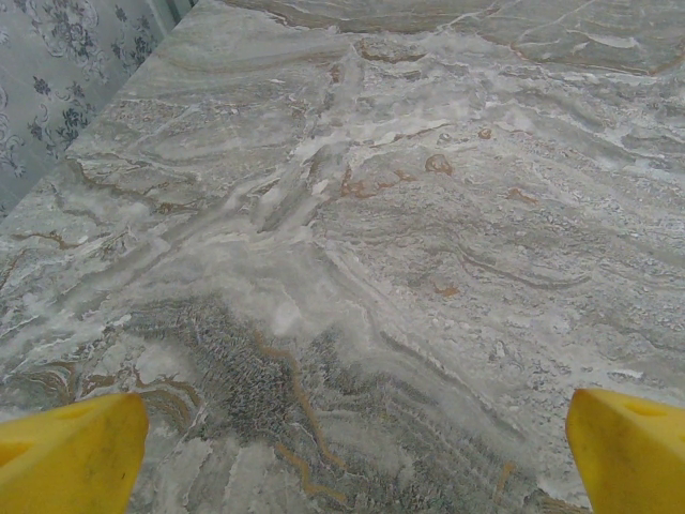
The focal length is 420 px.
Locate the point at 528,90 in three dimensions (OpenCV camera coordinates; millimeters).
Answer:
(104, -97, 241)

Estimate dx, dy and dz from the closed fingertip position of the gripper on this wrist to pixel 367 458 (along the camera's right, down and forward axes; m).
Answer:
(0.005, 0.030, 0.042)

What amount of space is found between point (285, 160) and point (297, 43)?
0.13 meters

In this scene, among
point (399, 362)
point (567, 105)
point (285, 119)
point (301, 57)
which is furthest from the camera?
point (301, 57)

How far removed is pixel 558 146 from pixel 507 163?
0.03m

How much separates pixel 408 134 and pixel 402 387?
14.1 cm

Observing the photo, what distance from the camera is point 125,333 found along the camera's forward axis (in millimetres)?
177

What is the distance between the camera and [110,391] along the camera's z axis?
16.1 centimetres

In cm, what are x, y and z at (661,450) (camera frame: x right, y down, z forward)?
(5.0, 3.0, 6.6)

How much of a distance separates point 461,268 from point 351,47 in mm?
203

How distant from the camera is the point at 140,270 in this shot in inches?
7.75

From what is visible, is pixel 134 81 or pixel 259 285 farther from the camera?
pixel 134 81

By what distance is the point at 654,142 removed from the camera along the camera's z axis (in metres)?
0.20

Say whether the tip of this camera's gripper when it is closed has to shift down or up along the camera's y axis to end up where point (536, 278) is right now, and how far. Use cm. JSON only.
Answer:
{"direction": "up", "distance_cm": 2.7}

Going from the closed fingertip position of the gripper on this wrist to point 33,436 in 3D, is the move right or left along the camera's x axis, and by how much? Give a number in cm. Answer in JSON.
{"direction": "left", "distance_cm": 5.5}

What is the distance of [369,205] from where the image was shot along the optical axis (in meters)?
0.20

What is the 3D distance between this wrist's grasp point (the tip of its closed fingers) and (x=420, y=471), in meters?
0.05

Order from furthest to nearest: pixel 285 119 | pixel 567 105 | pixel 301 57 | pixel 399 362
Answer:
pixel 301 57
pixel 285 119
pixel 567 105
pixel 399 362

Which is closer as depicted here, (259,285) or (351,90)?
(259,285)

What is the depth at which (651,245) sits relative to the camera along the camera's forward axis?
0.17m

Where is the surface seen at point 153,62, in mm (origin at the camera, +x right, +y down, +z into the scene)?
(-152, -152, 325)

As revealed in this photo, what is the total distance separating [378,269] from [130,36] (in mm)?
362

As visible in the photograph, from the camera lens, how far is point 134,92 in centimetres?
30.0

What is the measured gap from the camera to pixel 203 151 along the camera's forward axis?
246 mm

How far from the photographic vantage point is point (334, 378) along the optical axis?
15.3 centimetres

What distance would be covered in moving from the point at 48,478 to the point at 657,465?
98 millimetres

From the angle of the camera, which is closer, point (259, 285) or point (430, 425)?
point (430, 425)
